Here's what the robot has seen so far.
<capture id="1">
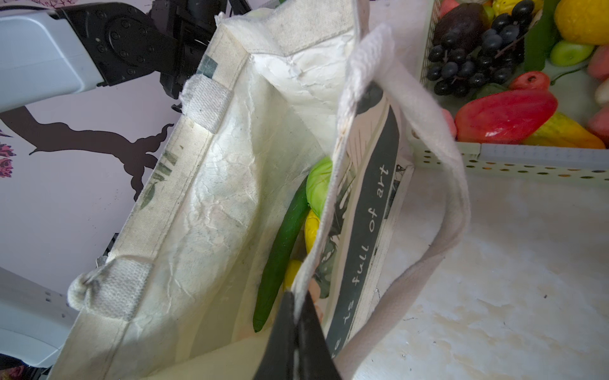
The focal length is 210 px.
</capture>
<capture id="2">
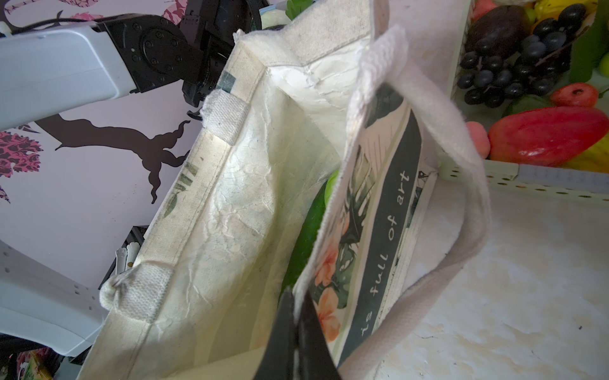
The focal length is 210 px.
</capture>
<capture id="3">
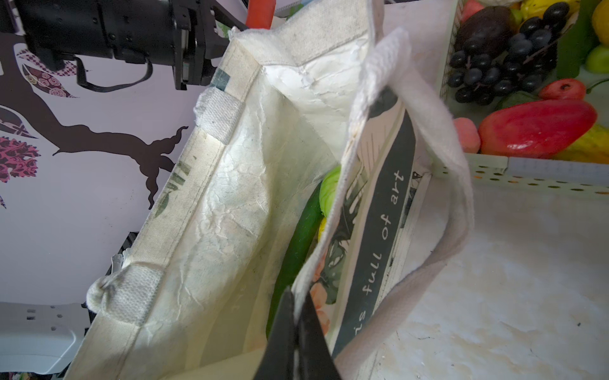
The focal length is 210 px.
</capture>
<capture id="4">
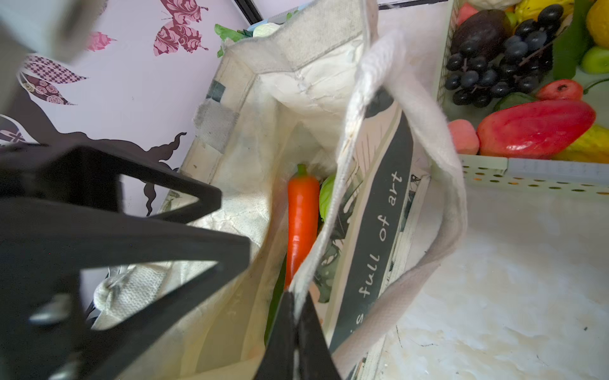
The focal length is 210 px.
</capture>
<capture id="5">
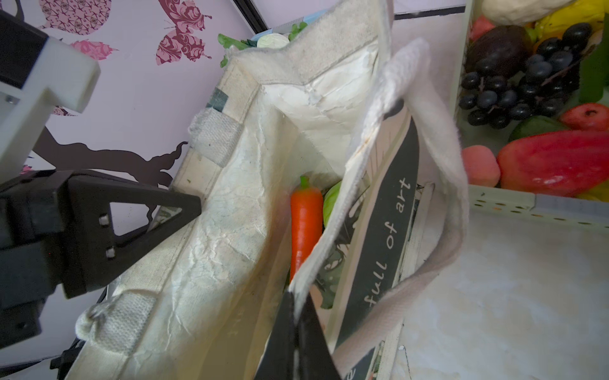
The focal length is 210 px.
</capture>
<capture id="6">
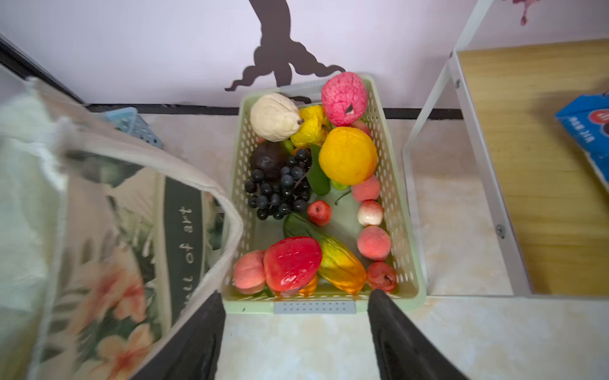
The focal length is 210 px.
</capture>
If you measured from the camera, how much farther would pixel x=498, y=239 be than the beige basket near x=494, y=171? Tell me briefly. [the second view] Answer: 1.7 inches, approximately.
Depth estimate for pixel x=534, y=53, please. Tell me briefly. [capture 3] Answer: Roughly 9.4 inches from the viewpoint.
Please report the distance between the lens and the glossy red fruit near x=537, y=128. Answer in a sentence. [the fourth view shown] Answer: Its depth is about 7.2 inches.
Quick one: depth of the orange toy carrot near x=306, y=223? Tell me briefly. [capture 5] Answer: Maybe 9.6 inches.
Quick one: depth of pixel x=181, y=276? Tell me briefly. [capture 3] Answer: Estimated at 7.4 inches.
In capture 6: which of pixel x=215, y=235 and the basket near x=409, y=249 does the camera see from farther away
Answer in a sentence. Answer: I'd go with pixel x=215, y=235.
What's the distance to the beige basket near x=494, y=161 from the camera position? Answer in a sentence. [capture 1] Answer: It's roughly 7.8 inches from the lens.
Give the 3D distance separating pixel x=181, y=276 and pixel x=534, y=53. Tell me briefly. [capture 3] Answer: Best guess: 16.9 inches.
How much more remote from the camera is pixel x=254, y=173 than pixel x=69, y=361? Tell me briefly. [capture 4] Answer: Just about 5.6 inches.
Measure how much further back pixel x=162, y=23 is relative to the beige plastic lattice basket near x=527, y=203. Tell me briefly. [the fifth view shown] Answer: Close to 13.3 inches.
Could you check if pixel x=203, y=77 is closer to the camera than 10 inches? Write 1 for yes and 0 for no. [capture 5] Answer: 0
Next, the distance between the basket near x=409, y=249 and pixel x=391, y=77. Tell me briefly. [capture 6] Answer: Approximately 11.4 inches.
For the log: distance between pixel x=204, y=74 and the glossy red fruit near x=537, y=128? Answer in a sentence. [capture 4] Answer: They're about 27.6 inches apart.
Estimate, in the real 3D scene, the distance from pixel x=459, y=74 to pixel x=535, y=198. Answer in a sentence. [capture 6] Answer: That's roughly 4.6 inches.
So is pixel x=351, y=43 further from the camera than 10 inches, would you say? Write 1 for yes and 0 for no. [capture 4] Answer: 0
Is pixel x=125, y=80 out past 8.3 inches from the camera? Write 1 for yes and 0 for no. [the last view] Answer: 1
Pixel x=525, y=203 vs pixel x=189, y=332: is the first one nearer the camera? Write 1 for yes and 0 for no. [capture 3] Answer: 0
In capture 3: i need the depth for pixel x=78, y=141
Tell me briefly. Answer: Somewhere near 18.8 inches.
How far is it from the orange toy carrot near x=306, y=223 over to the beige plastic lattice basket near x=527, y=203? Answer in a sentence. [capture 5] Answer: It comes to 7.5 inches.
